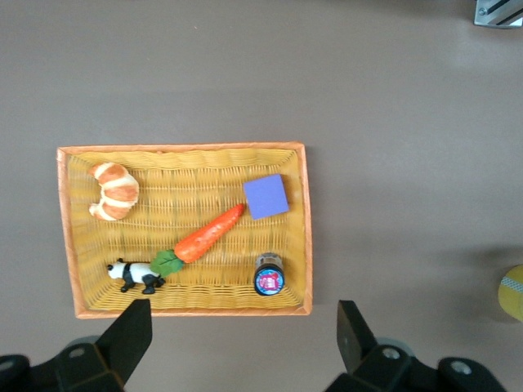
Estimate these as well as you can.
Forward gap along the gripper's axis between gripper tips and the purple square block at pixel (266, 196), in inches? Looks like 13 inches.
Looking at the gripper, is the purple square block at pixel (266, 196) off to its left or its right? Easy: right.
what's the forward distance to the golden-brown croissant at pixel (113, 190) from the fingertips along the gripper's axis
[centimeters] 35 centimeters forward.
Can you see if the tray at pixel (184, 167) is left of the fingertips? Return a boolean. true
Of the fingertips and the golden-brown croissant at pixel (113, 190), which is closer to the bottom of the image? The fingertips are nearer the bottom of the image than the golden-brown croissant at pixel (113, 190).
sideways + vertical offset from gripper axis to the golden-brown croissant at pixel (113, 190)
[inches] You'd move 9 inches left and 2 inches up.
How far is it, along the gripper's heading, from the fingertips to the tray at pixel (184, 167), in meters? Around 0.39 meters forward.
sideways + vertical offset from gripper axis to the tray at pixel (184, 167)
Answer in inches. It's 5 inches left and 3 inches up.
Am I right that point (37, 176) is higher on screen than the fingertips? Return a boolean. True.
